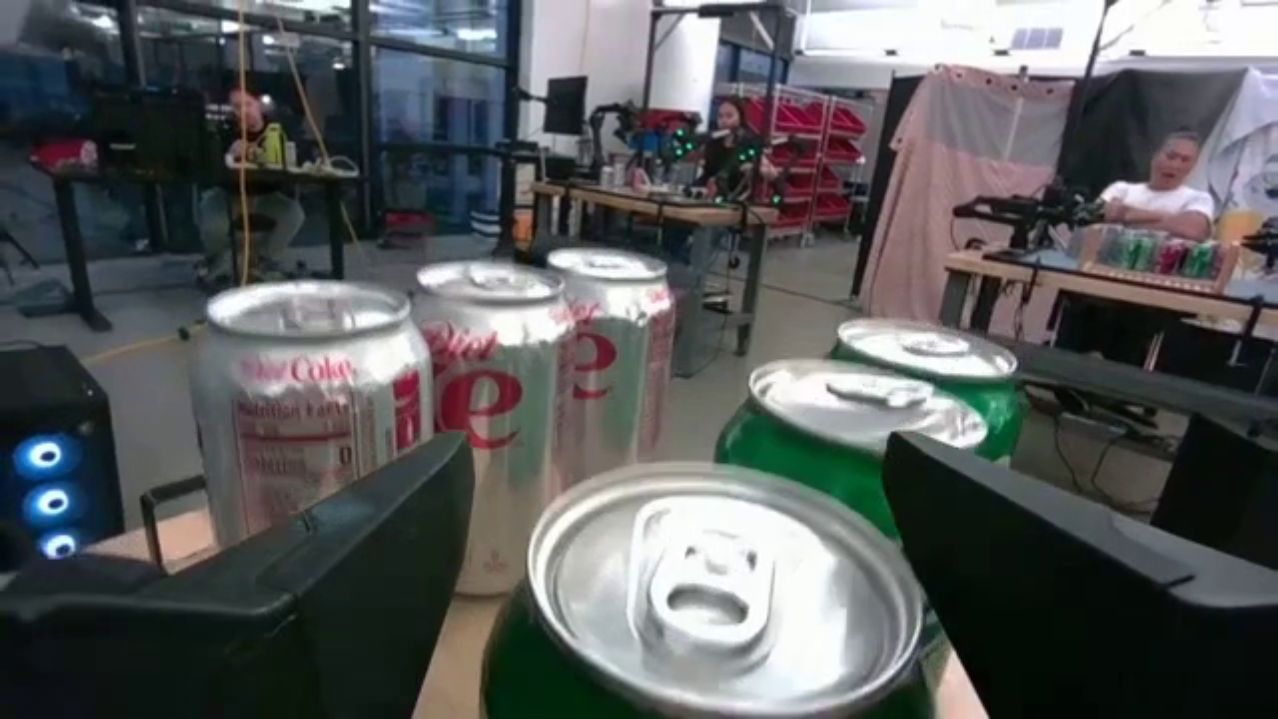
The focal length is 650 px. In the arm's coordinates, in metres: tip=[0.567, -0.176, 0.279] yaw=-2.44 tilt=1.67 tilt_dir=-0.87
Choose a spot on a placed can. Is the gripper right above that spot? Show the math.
Placed can: at (715, 602)
Spot straight below the gripper: (695, 487)
Gap right in the picture ≈ 0.001 m
Gap up in the picture ≈ -0.025 m
Picture right, in the arm's axes = (cos(yaw), sin(yaw)) = (cos(-2.44), sin(-2.44)) = (-0.764, -0.645)
Picture up, in the arm's axes = (-sin(yaw), cos(yaw)) = (0.645, -0.764)
Move = gap right × picture right + gap up × picture up = 0.001 × (-0.764, -0.645) + (-0.025) × (0.645, -0.764) = (-0.017, 0.018) m
New position = tip + move = (0.567, -0.176) + (-0.017, 0.018) = (0.550, -0.158) m
Distance to move = √((-0.017)² + 0.018²) = 0.025 m
Lined up (within 0.02 m)? 0.025 ≥ 0.02, so no
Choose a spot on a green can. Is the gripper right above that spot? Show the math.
Green can: at (943, 356)
Spot straight below the gripper: (695, 487)
Gap right in the picture ≈ 0.085 m
Gap up in the picture ≈ 0.091 m
Picture right, in the arm's axes = (cos(yaw), sin(yaw)) = (cos(-2.44), sin(-2.44)) = (-0.764, -0.645)
Picture up, in the arm's axes = (-sin(yaw), cos(yaw)) = (0.645, -0.764)
Move = gap right × picture right + gap up × picture up = 0.085 × (-0.764, -0.645) + 0.091 × (0.645, -0.764) = (-0.006, -0.124) m
New position = tip + move = (0.567, -0.176) + (-0.006, -0.124) = (0.561, -0.300) m
Distance to move = √((-0.006)² + (-0.124)²) = 0.124 m
Lined up (within 0.02 m)? 0.124 ≥ 0.02, so no
